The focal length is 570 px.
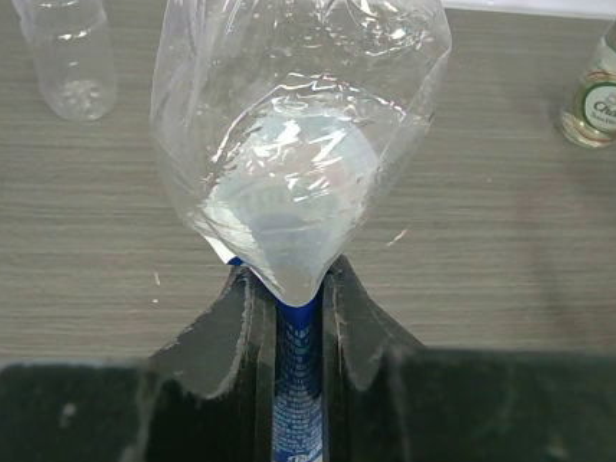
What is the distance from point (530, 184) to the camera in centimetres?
49.5

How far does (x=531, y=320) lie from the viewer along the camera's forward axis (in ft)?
1.374

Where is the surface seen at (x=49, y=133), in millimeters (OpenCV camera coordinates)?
(-217, -82, 470)

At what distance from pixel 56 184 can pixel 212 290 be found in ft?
0.509

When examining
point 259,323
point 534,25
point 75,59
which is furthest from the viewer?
point 534,25

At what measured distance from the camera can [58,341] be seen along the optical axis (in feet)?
1.216

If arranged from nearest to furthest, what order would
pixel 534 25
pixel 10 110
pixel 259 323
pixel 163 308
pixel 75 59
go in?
1. pixel 259 323
2. pixel 163 308
3. pixel 75 59
4. pixel 10 110
5. pixel 534 25

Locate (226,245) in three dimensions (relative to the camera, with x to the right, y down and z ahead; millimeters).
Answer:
(-15, 3, 107)

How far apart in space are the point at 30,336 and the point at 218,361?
34.0 centimetres

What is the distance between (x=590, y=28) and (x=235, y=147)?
691 millimetres

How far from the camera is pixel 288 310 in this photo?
11.5cm

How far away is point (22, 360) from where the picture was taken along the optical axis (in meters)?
0.362

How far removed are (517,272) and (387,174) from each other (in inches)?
14.46

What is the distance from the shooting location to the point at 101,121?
0.484m

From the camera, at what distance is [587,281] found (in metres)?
0.443

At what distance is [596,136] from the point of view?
512 mm

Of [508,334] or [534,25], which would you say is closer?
[508,334]

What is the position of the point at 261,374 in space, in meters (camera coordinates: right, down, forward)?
(-0.007, 0.023, 0.091)

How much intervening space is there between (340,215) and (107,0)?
0.579 m

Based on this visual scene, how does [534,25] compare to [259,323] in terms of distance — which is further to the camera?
[534,25]

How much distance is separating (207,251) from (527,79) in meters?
0.384

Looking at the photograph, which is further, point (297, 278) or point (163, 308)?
point (163, 308)

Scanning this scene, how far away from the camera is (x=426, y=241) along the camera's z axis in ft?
1.472
